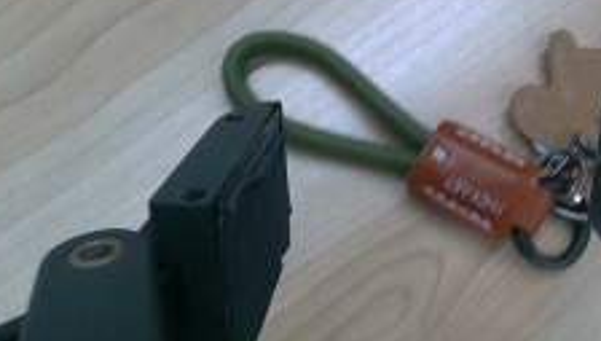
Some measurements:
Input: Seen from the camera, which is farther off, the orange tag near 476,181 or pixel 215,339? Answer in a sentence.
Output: That's the orange tag near 476,181.
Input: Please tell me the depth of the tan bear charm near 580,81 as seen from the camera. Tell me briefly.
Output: About 177mm from the camera.
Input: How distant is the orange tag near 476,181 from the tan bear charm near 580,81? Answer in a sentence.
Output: The distance is about 55mm.
